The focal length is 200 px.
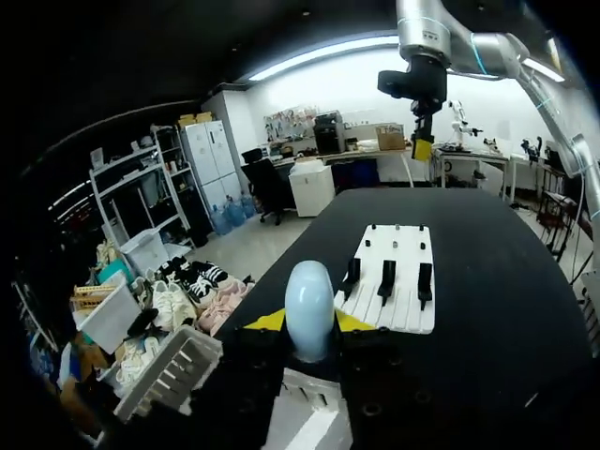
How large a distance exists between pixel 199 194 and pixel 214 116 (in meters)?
1.699

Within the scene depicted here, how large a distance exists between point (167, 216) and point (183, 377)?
3056 millimetres

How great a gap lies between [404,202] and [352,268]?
0.407m

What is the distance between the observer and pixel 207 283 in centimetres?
73.6

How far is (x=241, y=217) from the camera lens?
2999 mm

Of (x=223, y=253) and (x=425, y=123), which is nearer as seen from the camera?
(x=425, y=123)

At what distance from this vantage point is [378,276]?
32.8 cm

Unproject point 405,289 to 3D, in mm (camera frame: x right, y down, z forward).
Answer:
(146, 84, 283)

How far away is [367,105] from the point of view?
252.1 centimetres

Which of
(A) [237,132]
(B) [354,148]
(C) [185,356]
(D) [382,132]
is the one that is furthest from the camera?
(A) [237,132]

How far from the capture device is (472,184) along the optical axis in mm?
2203

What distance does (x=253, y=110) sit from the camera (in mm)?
3317

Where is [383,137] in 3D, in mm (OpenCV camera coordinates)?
(881, -1242, 2154)

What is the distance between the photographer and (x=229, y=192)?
10.506 feet

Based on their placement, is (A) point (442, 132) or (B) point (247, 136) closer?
(A) point (442, 132)

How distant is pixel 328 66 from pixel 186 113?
283.9 centimetres

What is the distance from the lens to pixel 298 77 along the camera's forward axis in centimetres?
267.5

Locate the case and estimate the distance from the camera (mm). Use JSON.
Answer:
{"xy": [309, 319], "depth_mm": 81}
